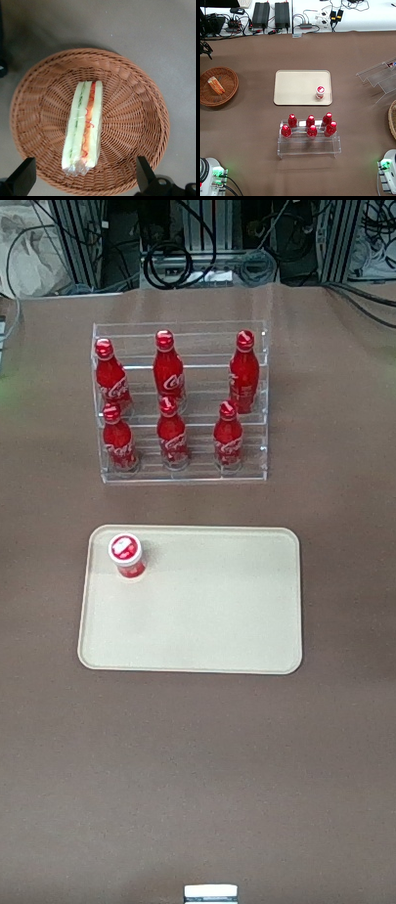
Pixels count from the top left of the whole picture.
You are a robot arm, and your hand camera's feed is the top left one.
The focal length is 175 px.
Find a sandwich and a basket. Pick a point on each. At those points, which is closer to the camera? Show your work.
Sandwich: pixel (83, 128), depth ≈ 27.6 cm
Basket: pixel (142, 114), depth ≈ 35.4 cm
Depths: 27.6 < 35.4
Closer to the camera: sandwich
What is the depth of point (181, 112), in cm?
35.7
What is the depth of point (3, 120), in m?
0.382
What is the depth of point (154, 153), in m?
0.327
